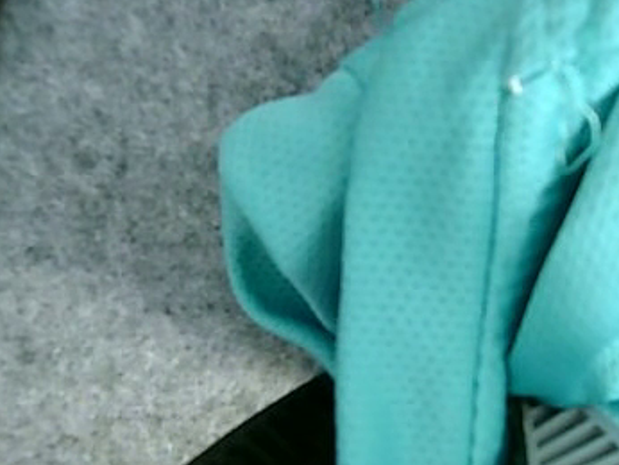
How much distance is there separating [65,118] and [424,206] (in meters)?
0.050

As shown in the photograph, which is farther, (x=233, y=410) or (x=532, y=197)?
(x=233, y=410)

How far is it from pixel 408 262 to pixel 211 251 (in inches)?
1.22

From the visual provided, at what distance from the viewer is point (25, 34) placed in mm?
109

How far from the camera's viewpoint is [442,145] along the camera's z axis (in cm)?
9.2

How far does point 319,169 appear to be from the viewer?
0.323 feet

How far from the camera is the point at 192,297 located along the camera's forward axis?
0.117 m

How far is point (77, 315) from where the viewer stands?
0.119 metres

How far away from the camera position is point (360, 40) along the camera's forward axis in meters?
0.104

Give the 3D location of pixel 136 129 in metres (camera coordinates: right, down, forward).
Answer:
(-0.022, -0.013, 0.111)

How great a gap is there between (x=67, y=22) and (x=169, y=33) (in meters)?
0.013

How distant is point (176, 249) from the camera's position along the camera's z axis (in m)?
0.115

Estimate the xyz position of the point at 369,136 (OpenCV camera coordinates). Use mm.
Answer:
(7, -11, 94)

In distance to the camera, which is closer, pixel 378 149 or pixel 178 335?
pixel 378 149

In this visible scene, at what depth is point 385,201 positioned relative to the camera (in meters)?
0.095

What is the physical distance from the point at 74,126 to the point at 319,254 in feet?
0.123

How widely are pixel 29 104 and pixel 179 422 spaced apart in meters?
0.049

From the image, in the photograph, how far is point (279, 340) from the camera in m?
0.117

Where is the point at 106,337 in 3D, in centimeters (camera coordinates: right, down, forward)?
(-2.9, 1.5, 12.0)

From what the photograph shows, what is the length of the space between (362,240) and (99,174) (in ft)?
0.128

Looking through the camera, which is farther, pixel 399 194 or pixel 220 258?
pixel 220 258
